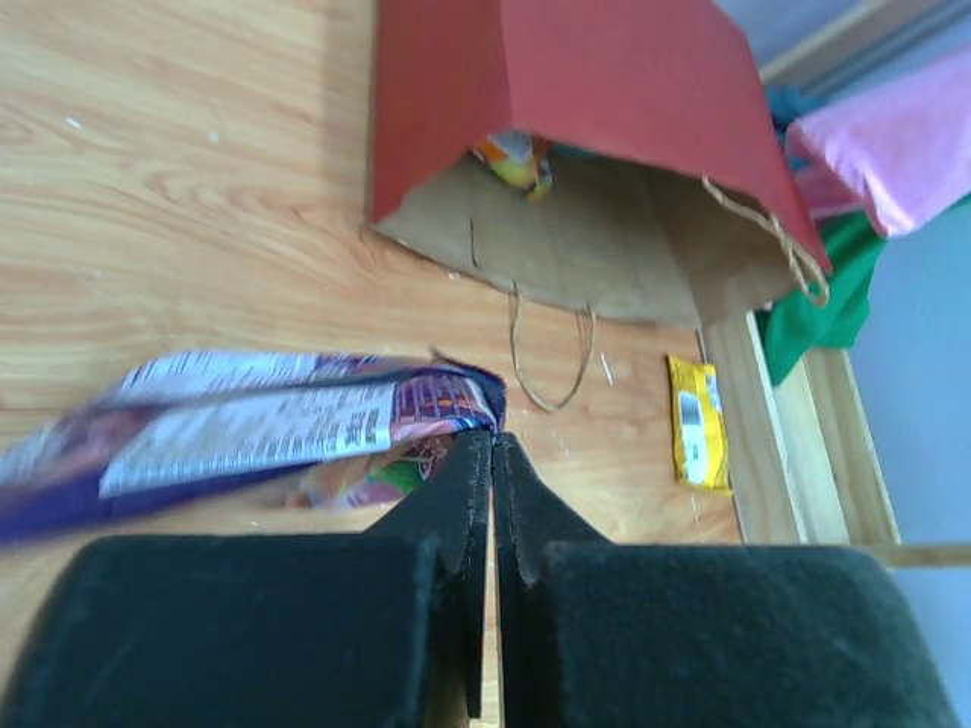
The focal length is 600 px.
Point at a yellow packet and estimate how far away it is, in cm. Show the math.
Position in the image: (695, 402)
Opposite edges: (695, 364), (703, 487)
Apparent size = √((703 − 695)² + (487 − 364)²) = 123 px
True size ≈ 11.4 cm
Distance = focal length × true size / apparent size = 600 × 11.4 / 123 = 55.6 cm
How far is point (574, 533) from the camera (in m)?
0.083
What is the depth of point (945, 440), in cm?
64.6
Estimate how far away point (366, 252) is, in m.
0.368
